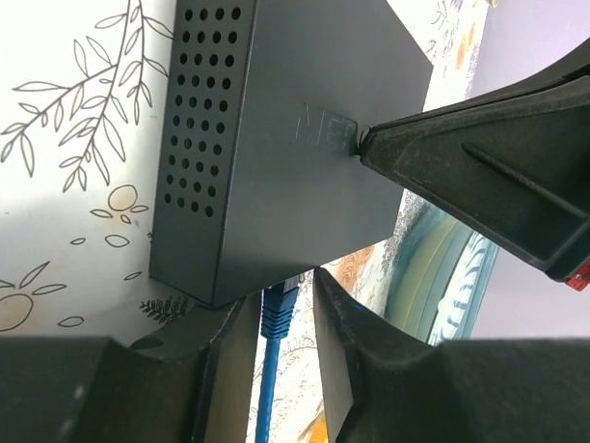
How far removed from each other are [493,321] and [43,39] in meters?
0.766

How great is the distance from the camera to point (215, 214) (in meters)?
0.091

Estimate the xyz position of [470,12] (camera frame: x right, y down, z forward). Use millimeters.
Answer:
(173, -205, 374)

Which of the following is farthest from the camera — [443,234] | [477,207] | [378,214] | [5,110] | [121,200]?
[443,234]

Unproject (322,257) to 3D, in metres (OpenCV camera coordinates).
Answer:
(0.010, 0.014, 0.145)

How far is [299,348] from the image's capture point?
8.45 inches

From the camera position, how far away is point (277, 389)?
7.99 inches

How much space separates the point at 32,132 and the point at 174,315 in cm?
6.7

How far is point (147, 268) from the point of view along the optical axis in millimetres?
105

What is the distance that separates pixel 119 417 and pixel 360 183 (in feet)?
0.440

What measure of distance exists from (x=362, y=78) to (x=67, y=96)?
9.5cm

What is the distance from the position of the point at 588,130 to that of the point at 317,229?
9.7 cm

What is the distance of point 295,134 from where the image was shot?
0.350ft

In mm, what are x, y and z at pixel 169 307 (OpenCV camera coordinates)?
(-39, 27, 116)

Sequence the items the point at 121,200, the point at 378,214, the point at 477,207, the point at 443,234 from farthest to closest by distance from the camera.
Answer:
the point at 443,234 > the point at 378,214 > the point at 477,207 > the point at 121,200

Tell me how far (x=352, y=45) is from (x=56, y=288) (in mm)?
108

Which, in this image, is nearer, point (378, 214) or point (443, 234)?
point (378, 214)

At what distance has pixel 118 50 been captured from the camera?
0.083 metres

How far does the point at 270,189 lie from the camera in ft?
0.337

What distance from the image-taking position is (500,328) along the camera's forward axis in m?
0.678

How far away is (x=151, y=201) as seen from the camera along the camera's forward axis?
0.101 metres

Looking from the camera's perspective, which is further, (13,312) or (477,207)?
(477,207)

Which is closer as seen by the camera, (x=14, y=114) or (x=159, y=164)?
(x=14, y=114)
